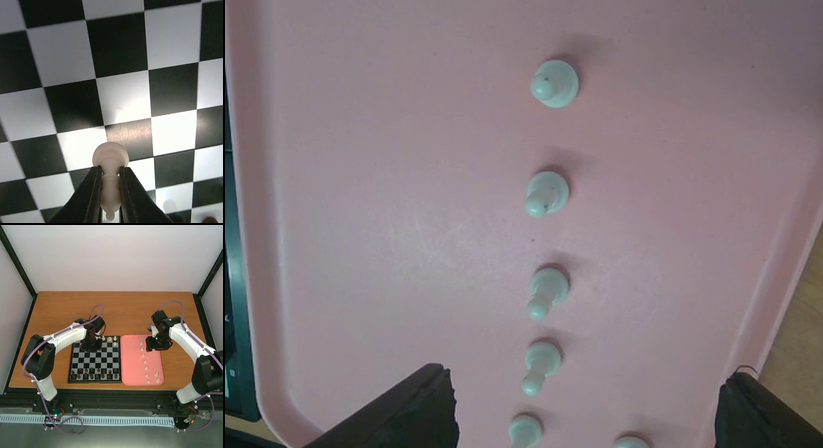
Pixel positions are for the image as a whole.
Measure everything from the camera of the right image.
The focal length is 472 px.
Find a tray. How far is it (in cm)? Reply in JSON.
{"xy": [380, 157], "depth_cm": 18.7}
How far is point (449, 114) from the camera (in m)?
0.176
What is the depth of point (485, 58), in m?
0.167
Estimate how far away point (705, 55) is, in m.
0.155
